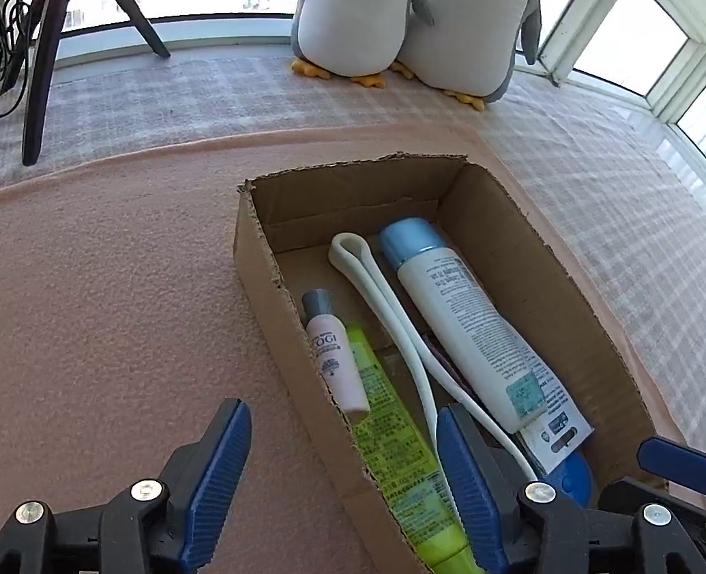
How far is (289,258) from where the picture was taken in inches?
10.08

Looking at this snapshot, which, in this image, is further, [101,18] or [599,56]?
[599,56]

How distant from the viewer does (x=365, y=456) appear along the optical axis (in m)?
0.186

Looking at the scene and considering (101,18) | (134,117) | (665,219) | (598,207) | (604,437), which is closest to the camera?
(604,437)

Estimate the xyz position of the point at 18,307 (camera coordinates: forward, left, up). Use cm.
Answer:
(18.6, 19.3, -1.0)

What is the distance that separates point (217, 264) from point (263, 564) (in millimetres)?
170

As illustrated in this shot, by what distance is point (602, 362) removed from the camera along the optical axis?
0.225 m

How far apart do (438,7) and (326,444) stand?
1.477ft

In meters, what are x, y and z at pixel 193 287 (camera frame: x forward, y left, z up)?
(0.231, 0.092, 0.000)

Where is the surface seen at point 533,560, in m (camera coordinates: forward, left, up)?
(0.059, -0.033, -0.049)

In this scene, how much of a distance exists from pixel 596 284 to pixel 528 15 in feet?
1.076

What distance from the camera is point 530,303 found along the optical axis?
0.263 m

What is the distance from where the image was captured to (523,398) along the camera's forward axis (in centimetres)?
20.6

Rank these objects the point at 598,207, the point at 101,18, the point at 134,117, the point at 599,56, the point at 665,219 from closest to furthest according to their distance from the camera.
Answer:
the point at 134,117
the point at 101,18
the point at 598,207
the point at 665,219
the point at 599,56

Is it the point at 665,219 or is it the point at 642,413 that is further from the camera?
the point at 665,219

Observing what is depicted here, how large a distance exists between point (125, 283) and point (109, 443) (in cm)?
9.3

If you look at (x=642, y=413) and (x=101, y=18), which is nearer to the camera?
(x=642, y=413)

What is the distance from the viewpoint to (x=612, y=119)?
737 millimetres

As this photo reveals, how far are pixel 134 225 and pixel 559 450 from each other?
11.64 inches

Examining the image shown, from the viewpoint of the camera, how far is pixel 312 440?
0.652ft

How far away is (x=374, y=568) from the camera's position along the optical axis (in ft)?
0.570

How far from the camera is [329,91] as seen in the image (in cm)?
40.0

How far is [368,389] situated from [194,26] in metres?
0.425
